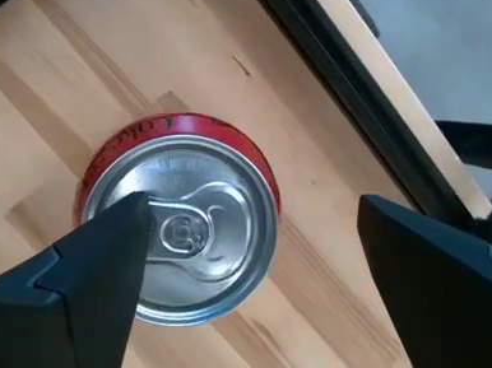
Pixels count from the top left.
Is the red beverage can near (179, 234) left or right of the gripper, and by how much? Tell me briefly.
From here, 0.023 m left.

